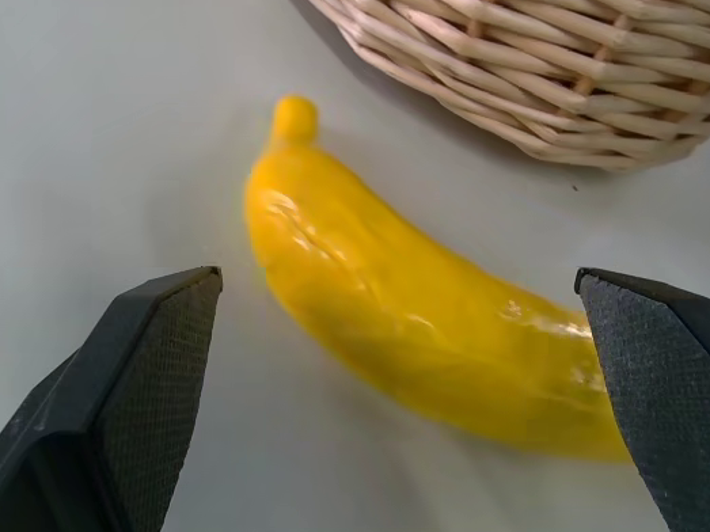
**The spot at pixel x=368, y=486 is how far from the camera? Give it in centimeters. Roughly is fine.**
11

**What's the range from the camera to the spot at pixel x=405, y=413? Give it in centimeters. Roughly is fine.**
13

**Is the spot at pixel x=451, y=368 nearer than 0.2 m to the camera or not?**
yep

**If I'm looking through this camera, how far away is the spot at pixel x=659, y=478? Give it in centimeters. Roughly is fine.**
8

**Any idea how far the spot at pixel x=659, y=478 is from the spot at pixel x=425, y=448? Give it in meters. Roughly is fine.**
0.05

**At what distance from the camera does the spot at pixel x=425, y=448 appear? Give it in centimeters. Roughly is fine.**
12

